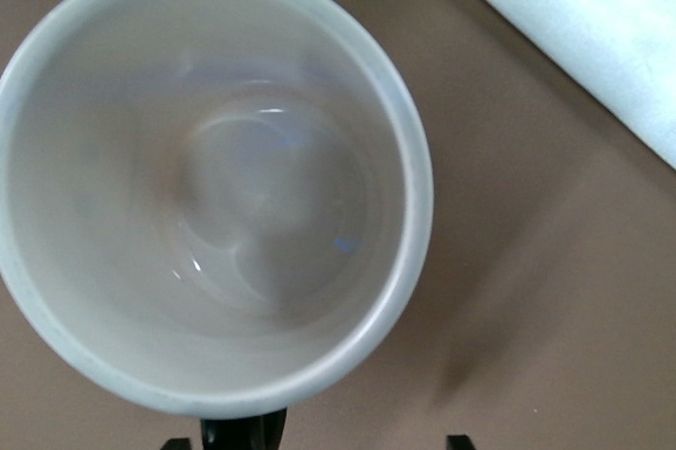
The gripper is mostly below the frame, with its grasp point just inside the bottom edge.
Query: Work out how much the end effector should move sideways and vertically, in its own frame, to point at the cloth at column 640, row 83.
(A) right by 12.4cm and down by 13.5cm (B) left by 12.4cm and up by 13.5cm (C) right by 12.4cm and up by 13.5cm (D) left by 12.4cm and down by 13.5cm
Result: (C) right by 12.4cm and up by 13.5cm
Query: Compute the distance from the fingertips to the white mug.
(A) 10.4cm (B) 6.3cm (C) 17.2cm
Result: (A) 10.4cm
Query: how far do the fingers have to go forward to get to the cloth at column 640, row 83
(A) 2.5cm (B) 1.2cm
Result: (A) 2.5cm
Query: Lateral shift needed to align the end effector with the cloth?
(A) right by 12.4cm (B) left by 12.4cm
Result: (A) right by 12.4cm
